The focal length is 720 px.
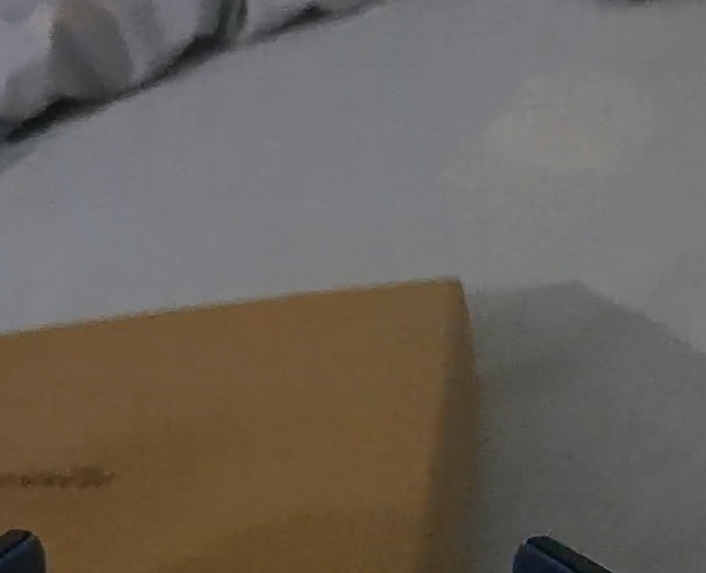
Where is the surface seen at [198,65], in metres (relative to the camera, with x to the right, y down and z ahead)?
(-0.119, -0.177, 0.549)

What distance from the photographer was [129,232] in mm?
428

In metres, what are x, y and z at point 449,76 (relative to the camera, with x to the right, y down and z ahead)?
(0.063, -0.134, 0.448)

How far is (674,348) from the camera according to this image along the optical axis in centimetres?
28.0

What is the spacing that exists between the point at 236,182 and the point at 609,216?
8.53 inches

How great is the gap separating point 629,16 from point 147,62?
356 millimetres

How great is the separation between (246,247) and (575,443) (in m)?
0.206

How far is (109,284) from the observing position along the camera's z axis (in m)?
0.401

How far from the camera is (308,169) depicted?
0.420 metres

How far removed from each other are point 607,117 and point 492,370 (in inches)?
7.07

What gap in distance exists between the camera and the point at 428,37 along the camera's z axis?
0.487m

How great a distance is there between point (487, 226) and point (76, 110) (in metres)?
0.380

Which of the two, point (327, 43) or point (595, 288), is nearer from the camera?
point (595, 288)

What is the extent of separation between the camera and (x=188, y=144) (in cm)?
47.5

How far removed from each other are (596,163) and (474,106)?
0.088 m

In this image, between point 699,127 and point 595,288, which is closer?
point 595,288

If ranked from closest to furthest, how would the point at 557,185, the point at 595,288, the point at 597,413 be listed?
the point at 597,413
the point at 595,288
the point at 557,185

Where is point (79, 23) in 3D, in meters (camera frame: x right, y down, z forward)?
(-0.201, -0.204, 0.500)

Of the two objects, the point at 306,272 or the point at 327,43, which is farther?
the point at 327,43

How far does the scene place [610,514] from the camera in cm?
24.3

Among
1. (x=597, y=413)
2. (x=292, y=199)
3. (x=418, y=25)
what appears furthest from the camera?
(x=418, y=25)

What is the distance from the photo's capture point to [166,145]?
48.2cm

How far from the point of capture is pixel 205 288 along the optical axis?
37.6cm
